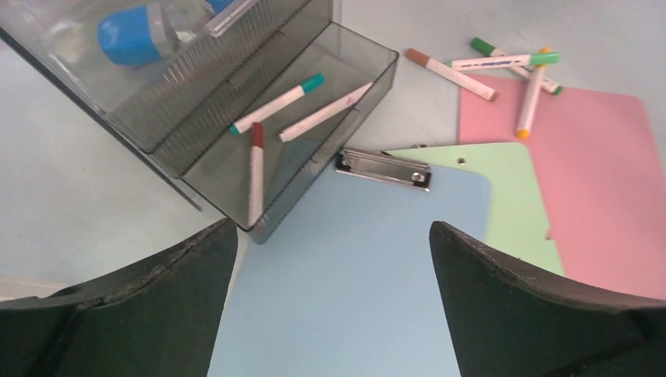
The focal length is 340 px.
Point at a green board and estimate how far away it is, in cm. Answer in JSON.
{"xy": [498, 160], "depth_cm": 35.3}
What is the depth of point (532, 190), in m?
0.341
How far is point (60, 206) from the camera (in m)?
0.347
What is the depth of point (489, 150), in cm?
35.7
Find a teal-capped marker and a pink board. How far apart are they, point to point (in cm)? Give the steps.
Teal-capped marker: at (312, 82), depth ≈ 38.6 cm
Pink board: at (590, 144), depth ≈ 37.4 cm
Offset across the image ≈ 32.0 cm
Depth offset = 38.6 − 37.4 = 1.2 cm
Total distance = √(offset across the image² + depth offset²) = √(32.0² + 1.2²) = 32.0 cm
